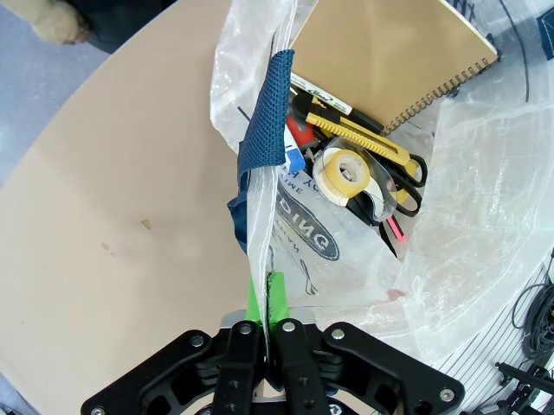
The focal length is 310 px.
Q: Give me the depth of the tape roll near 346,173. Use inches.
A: 7.8 in.
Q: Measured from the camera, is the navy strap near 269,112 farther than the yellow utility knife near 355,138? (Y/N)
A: N.
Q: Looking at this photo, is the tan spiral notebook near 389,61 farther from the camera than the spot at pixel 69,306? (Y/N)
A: N.
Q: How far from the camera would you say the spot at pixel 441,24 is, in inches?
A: 5.0 in.
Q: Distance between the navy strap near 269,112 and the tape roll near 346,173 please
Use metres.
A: 0.102 m.
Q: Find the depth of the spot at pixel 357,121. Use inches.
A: 8.0 in.
